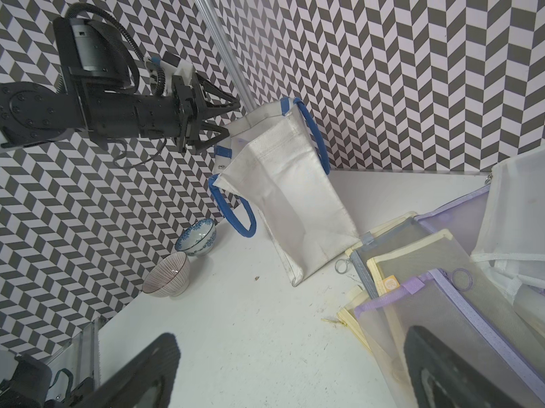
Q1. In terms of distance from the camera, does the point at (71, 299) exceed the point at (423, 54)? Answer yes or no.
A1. Yes.

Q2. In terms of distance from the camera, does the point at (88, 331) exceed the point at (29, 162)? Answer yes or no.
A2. Yes.

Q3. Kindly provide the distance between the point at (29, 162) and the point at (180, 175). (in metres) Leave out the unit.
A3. 0.306

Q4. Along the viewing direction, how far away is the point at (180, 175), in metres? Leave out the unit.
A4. 0.685

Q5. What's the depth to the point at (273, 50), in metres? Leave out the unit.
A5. 0.607

